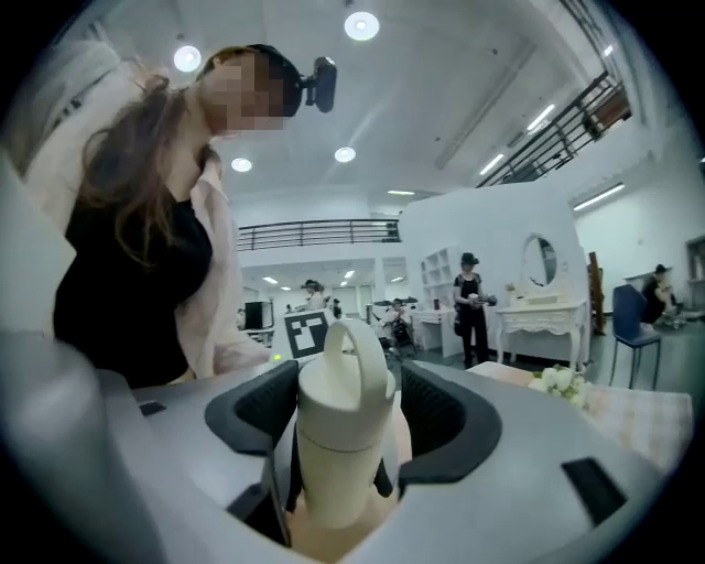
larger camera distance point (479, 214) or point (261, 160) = point (261, 160)
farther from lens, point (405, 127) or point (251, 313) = point (405, 127)
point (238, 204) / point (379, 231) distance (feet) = 14.2
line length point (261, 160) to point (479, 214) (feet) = 15.8
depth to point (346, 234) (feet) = 14.6
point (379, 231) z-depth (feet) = 14.9
